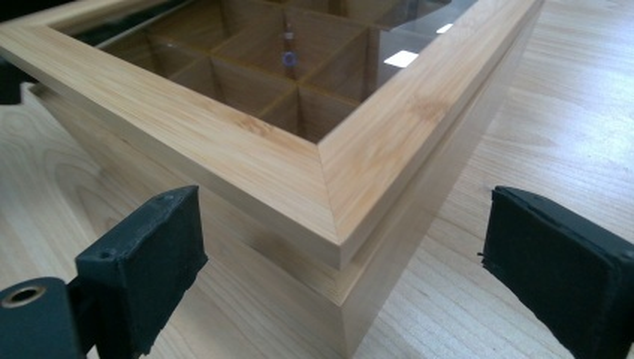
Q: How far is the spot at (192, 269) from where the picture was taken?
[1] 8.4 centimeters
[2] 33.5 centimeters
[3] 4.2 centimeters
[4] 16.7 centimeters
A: [1]
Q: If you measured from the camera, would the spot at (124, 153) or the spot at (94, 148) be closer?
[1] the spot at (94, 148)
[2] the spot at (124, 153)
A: [2]
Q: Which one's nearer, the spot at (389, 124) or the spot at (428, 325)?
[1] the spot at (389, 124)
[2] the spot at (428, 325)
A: [1]
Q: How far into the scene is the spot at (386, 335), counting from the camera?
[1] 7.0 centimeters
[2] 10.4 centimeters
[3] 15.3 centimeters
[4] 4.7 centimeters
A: [3]
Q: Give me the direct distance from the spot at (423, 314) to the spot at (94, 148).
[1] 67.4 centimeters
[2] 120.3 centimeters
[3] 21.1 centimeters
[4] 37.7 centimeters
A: [3]
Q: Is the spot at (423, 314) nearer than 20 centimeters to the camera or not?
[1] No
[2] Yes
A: [2]
